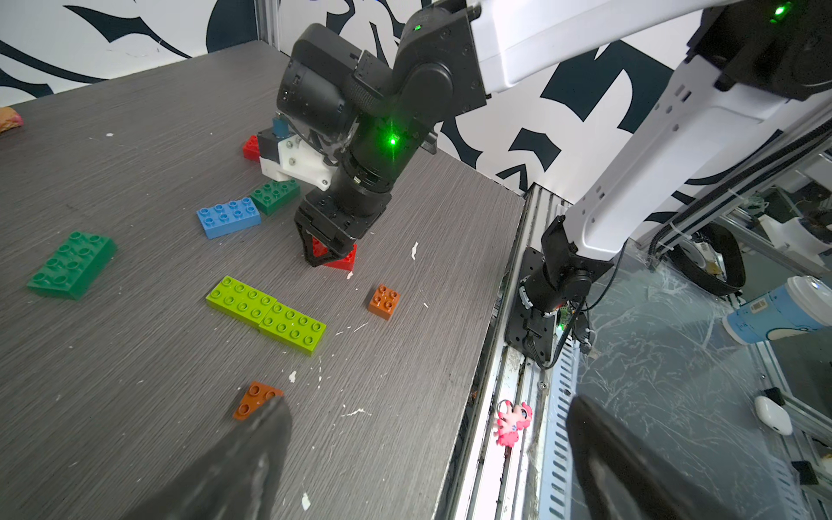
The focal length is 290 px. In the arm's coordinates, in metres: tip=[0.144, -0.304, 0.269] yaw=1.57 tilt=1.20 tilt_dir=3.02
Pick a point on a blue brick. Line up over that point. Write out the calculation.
Blue brick: pixel (223, 219)
Spot straight below the gripper: (345, 481)
Gap right in the image ≈ -0.198 m
Gap up in the image ≈ 0.246 m
Image right, in the arm's axes = (cos(yaw), sin(yaw)) = (cos(1.57), sin(1.57)) = (0.001, 1.000)
Image up, in the arm's axes = (-sin(yaw), cos(yaw)) = (-1.000, 0.001)
Move = gap right * image right + gap up * image up = -0.198 * (0.001, 1.000) + 0.246 * (-1.000, 0.001) = (-0.246, -0.198) m
Target = tip + move = (0.144, -0.304) + (-0.246, -0.198) = (-0.102, -0.502) m
Distance to move = sqrt((-0.246)^2 + (-0.198)^2) = 0.316 m
Already lined up (within 0.02 m)? 0.316 >= 0.02, so no
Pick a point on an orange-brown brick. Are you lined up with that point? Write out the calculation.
Orange-brown brick: pixel (385, 298)
Spot straight below the gripper: (345, 481)
Gap right in the image ≈ 0.020 m
Gap up in the image ≈ 0.182 m
Image right, in the arm's axes = (cos(yaw), sin(yaw)) = (cos(1.57), sin(1.57)) = (0.001, 1.000)
Image up, in the arm's axes = (-sin(yaw), cos(yaw)) = (-1.000, 0.001)
Move = gap right * image right + gap up * image up = 0.020 * (0.001, 1.000) + 0.182 * (-1.000, 0.001) = (-0.182, 0.020) m
Target = tip + move = (0.144, -0.304) + (-0.182, 0.020) = (-0.038, -0.284) m
Distance to move = sqrt((-0.182)^2 + 0.020^2) = 0.183 m
Lined up (within 0.02 m)? 0.183 >= 0.02, so no
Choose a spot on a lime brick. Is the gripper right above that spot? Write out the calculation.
Lime brick: pixel (235, 298)
Spot straight below the gripper: (345, 481)
Gap right in the image ≈ -0.148 m
Gap up in the image ≈ 0.148 m
Image right, in the arm's axes = (cos(yaw), sin(yaw)) = (cos(1.57), sin(1.57)) = (0.001, 1.000)
Image up, in the arm's axes = (-sin(yaw), cos(yaw)) = (-1.000, 0.001)
Move = gap right * image right + gap up * image up = -0.148 * (0.001, 1.000) + 0.148 * (-1.000, 0.001) = (-0.148, -0.148) m
Target = tip + move = (0.144, -0.304) + (-0.148, -0.148) = (-0.004, -0.452) m
Distance to move = sqrt((-0.148)^2 + (-0.148)^2) = 0.209 m
Lined up (within 0.02 m)? 0.209 >= 0.02, so no
